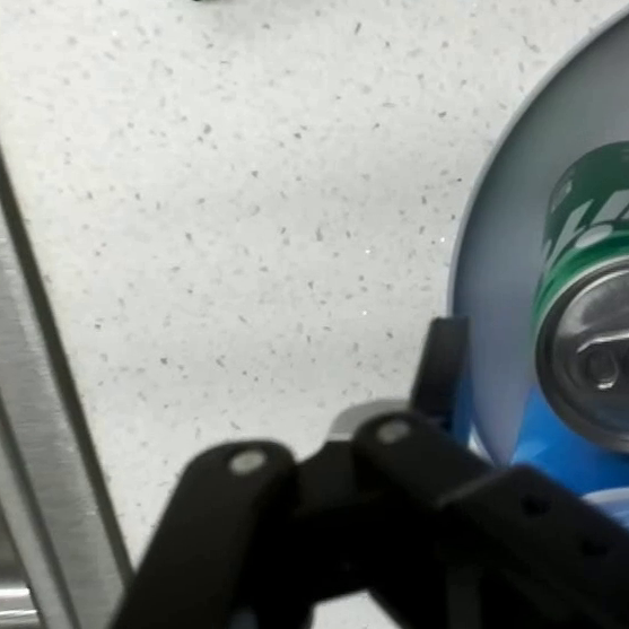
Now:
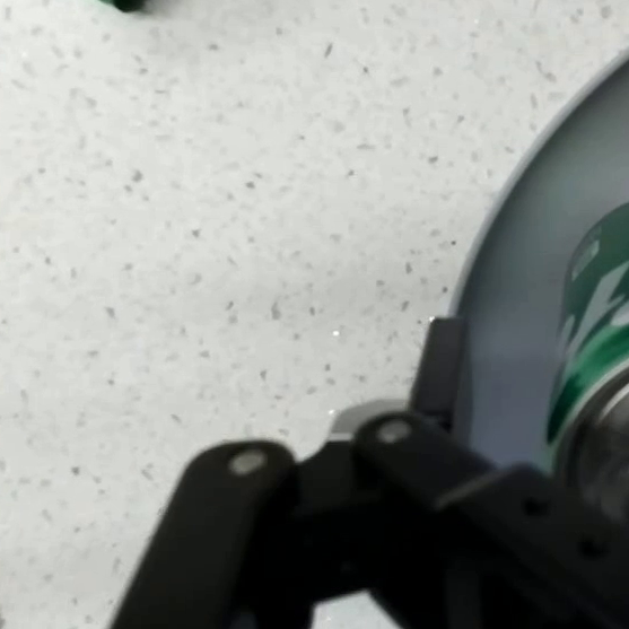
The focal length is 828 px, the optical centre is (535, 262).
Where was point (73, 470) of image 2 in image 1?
[162, 359]
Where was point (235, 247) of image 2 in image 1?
[286, 185]
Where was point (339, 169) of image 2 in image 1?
[368, 123]
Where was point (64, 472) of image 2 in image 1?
[155, 361]
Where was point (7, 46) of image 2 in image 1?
[100, 26]
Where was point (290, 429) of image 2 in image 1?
[333, 327]
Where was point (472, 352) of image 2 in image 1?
[475, 266]
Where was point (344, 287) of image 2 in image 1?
[374, 215]
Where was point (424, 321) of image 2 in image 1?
[437, 241]
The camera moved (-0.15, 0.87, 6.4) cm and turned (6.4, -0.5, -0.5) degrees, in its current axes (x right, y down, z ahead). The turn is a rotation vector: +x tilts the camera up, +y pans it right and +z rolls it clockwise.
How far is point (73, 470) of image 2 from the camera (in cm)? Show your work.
Same point in image 1: (162, 359)
Lens distortion: small
Corrected for the turn = (162, 359) rotated by (-6.4, 0.5, 0.5) degrees = (162, 451)
Parallax in x = 162 - 73 = 89 px
Pixels from centre = 162 - 535 = -373 px
Depth = (focal length * move right - pixels from centre * move ahead) / parallax = (828 * (-0.15) - (-373) * 6.4) / 89 = (-124.2 - (-2387.2)) / 89 = 2263 / 89 = 25.4 cm
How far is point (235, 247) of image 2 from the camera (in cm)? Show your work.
Same point in image 1: (286, 185)
Lens distortion: small
Corrected for the turn = (286, 185) rotated by (-6.4, 0.5, 0.5) degrees = (295, 276)
Parallax in x = 295 - 235 = 60 px
Pixels from centre = 295 - 535 = -240 px
Depth = (focal length * move right - pixels from centre * move ahead) / parallax = (828 * (-0.15) - (-240) * 6.4) / 60 = (-124.2 - (-1536)) / 60 = 1411.8 / 60 = 23.5 cm
